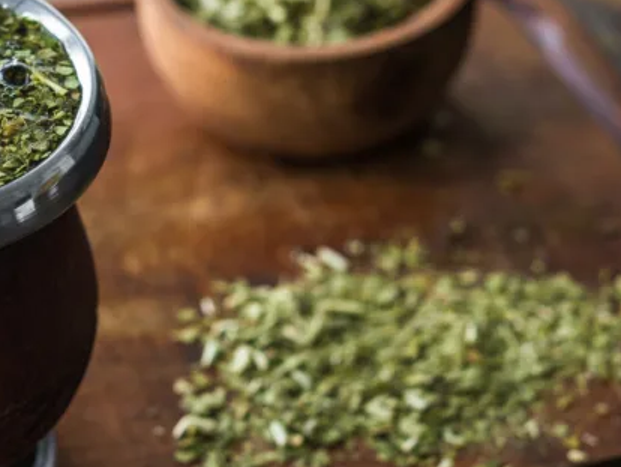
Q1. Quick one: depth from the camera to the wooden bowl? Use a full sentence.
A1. From the viewpoint of this photo, the wooden bowl is 61.8 cm away.

